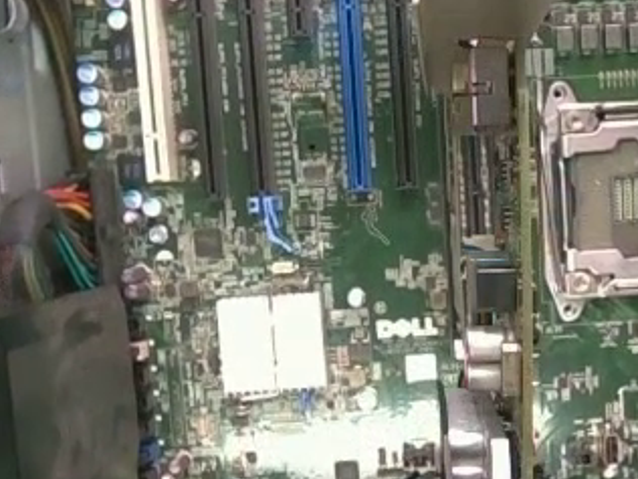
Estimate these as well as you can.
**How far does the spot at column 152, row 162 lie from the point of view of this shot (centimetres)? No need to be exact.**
34 centimetres

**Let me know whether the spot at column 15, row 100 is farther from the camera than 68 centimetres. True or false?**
false

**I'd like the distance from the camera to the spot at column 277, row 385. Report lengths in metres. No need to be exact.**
0.35 metres

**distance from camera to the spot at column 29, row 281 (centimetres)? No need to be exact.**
29 centimetres

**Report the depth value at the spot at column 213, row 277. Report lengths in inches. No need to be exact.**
14 inches

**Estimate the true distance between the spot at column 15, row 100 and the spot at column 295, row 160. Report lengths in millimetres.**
108 millimetres

